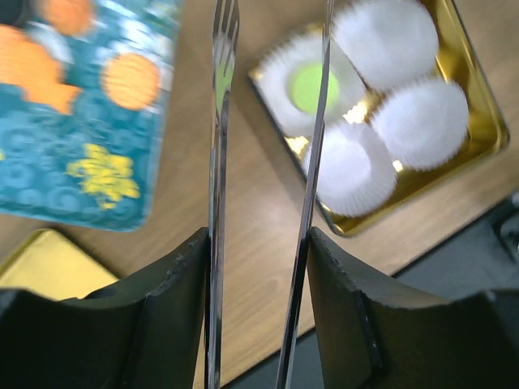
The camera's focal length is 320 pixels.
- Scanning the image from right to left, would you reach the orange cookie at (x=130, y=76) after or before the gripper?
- After.
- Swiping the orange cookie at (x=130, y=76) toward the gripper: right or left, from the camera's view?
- Right.
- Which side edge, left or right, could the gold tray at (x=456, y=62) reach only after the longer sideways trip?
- Left.
